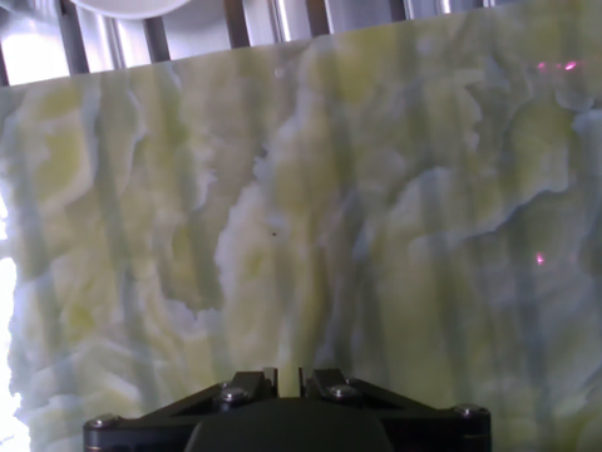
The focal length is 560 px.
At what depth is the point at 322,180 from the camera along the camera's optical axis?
284 millimetres

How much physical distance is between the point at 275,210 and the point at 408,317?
88 mm

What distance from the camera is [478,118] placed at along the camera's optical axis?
0.283m

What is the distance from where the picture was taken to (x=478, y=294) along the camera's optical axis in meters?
0.293

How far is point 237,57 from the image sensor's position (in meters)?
0.277

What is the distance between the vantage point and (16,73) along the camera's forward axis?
0.277 meters

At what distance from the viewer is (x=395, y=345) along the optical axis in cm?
29.4

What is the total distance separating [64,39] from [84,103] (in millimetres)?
32

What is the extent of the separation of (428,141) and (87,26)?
0.177 metres

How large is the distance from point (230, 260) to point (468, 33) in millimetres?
163

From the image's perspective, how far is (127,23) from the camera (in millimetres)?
276

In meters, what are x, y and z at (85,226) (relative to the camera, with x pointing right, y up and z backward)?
(-0.108, 0.000, -0.284)

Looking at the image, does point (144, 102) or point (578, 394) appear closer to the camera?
point (144, 102)

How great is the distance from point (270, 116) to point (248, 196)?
41 millimetres

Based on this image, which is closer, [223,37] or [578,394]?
[223,37]

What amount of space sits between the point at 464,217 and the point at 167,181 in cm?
15.1

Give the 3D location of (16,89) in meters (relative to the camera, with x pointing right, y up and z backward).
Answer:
(-0.138, 0.066, -0.276)

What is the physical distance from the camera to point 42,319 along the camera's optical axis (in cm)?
28.8

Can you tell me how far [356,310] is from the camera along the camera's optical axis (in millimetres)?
292

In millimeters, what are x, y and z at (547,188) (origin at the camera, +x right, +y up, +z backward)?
(124, 19, -288)
